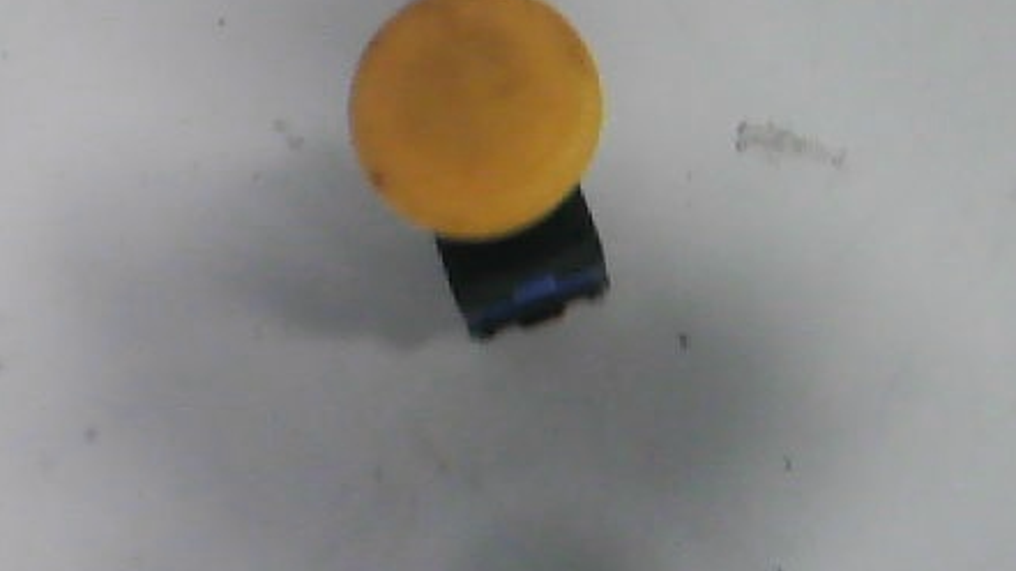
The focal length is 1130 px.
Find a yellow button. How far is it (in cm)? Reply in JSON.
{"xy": [475, 97], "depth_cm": 15.8}
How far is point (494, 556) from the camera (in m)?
0.226
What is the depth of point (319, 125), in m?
0.237
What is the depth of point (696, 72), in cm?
24.2
